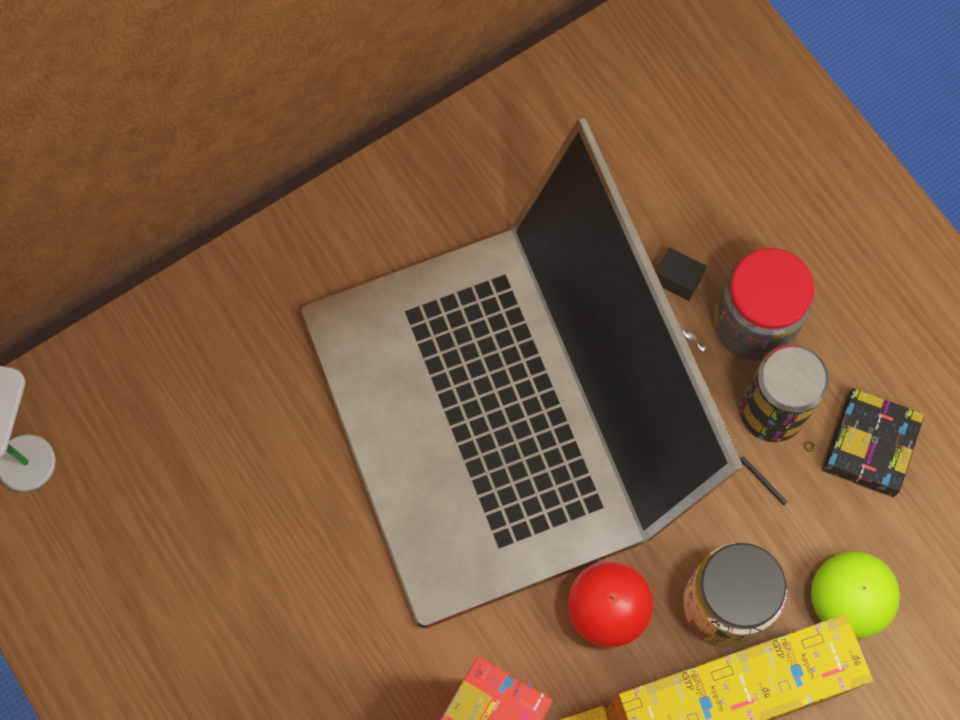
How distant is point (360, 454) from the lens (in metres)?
1.533

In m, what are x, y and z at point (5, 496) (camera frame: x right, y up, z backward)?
(-0.473, -0.136, -1.536)

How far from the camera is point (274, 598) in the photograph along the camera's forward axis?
1.503 metres

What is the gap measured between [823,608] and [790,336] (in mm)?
265

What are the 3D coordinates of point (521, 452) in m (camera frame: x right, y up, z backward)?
(0.041, -0.092, -1.531)

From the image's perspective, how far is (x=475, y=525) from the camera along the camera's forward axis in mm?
1510

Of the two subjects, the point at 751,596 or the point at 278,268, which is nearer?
the point at 751,596

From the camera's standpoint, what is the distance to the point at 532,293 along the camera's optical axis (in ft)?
5.189

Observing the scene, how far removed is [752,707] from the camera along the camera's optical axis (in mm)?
1304

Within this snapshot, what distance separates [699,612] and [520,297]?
1.232ft

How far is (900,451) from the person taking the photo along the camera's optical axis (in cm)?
151.1

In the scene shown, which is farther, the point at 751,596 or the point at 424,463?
the point at 424,463

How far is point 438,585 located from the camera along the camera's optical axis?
1.493m

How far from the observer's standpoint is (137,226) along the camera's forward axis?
1.571 metres

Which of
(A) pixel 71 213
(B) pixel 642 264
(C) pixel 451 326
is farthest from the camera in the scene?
(C) pixel 451 326

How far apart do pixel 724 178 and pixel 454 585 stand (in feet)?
1.697

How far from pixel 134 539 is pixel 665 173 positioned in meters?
0.664

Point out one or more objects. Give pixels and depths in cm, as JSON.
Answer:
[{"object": "can", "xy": [784, 393], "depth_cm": 143.2}, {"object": "block", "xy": [680, 273], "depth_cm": 156.7}]
